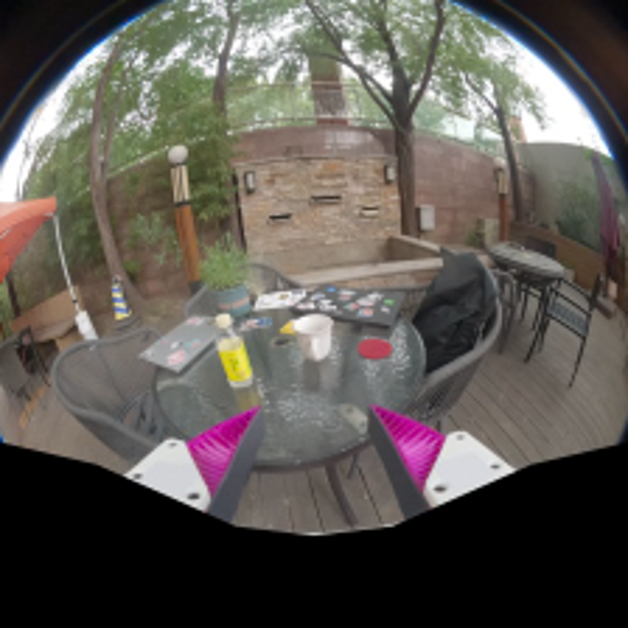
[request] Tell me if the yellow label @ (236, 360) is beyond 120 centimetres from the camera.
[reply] No
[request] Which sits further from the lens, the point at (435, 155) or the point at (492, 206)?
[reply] The point at (492, 206)
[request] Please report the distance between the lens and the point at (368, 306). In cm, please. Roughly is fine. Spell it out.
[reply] Eighty-three centimetres
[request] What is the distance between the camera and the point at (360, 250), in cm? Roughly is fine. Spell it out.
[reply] Three hundred eighty-two centimetres
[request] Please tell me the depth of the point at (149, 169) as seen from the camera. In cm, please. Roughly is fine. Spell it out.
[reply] Two hundred sixteen centimetres
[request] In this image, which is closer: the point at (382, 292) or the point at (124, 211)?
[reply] The point at (382, 292)
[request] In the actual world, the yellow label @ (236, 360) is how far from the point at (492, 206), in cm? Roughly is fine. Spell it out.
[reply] Six hundred seventeen centimetres
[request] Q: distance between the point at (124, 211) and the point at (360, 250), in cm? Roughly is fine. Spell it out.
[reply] Three hundred sixty-five centimetres
